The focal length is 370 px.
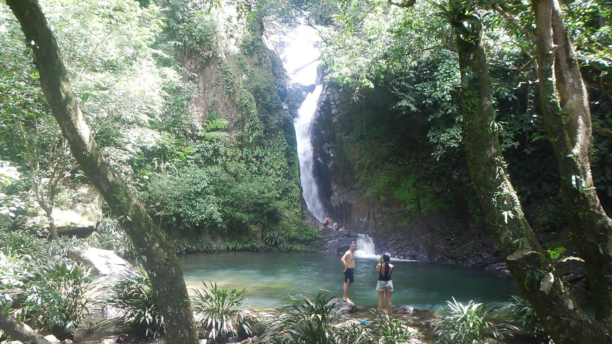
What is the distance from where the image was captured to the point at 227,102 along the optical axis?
68.4ft

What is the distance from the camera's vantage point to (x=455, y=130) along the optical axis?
12992 mm

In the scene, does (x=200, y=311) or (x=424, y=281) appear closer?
(x=200, y=311)

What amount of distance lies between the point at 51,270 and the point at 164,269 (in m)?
3.30

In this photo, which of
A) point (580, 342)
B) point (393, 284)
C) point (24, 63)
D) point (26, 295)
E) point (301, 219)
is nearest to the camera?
point (580, 342)

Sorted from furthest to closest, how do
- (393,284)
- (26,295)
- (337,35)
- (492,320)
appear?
(337,35) → (393,284) → (492,320) → (26,295)

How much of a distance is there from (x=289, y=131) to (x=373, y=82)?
5981 mm

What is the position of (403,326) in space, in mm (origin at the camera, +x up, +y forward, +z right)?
(-2350, 5641, 1480)

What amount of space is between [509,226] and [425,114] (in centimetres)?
1412

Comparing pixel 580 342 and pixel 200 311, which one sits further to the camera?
pixel 200 311

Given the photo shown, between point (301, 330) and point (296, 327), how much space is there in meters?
0.09

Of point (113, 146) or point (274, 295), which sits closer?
point (274, 295)

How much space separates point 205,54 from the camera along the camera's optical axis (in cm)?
2080

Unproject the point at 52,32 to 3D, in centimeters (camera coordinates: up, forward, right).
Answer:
(140, 373, -256)

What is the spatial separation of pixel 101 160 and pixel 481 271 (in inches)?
515

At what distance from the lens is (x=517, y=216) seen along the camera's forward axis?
3.83 meters

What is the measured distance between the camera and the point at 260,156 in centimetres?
2016

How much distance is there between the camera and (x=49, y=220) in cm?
1048

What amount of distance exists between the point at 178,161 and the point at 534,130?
588 inches

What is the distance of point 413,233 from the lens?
16375mm

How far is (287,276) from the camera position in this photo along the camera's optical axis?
11.7 metres

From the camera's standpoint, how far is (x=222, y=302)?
6.19m

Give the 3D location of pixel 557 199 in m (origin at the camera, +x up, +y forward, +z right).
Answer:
(-0.97, 12.80, 8.72)
